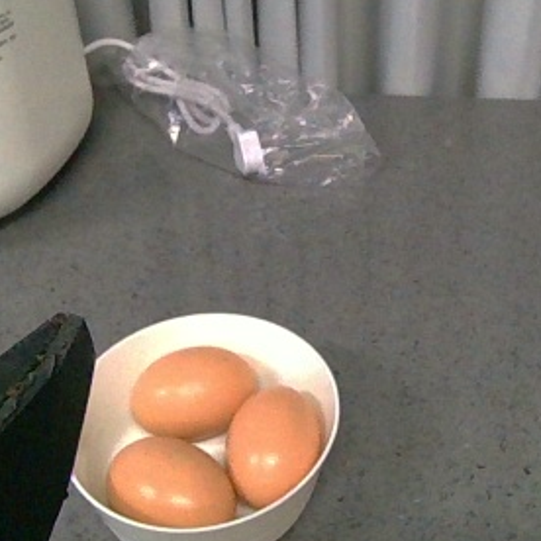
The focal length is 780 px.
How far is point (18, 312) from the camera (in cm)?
46.2
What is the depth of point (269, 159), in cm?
59.5
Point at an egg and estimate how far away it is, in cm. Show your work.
Position in the image: (275, 440)
Endpoints: (244, 501), (298, 393)
Size in pixels = sqrt((298 - 244)^2 + (501 - 393)^2) = 121 px
Actual size ≈ 5.2 cm
Depth = focal length * actual size / size in pixels = 780 * 5.2 / 121 = 33.5 cm
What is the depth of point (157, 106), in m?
0.685
